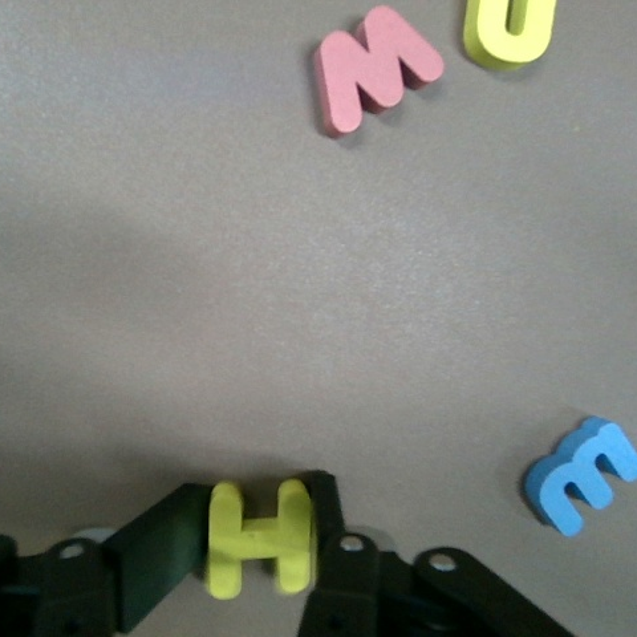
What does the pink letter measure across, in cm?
2.2 cm
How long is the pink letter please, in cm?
3.2 cm
